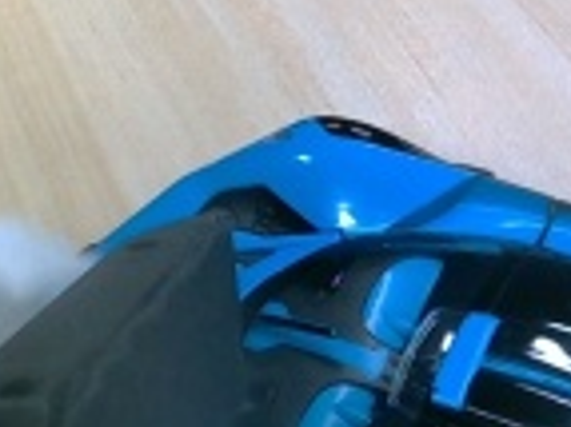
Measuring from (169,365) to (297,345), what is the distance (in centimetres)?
3.2

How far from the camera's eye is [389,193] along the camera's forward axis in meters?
0.12

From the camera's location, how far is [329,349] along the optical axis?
10.6 cm

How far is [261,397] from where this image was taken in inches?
3.80

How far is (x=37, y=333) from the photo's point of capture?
0.07m

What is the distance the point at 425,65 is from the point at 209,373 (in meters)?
0.09

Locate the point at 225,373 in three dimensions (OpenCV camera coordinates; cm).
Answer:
(-0.5, 1.6, 9.0)

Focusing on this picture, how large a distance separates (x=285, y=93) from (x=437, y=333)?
0.08m

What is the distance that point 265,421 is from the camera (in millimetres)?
93

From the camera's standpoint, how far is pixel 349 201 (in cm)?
12.0

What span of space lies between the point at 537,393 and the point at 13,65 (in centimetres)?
13.3

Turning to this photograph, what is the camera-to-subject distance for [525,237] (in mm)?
112

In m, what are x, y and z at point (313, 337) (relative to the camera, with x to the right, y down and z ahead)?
(0.004, 0.015, 0.109)

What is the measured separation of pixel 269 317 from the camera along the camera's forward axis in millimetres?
113

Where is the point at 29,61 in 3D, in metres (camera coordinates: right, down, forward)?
(-0.047, -0.029, 0.184)

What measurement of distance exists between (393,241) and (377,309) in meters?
0.01

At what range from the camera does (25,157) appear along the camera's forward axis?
17.0 cm

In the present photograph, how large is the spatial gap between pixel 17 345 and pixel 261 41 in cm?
11.2
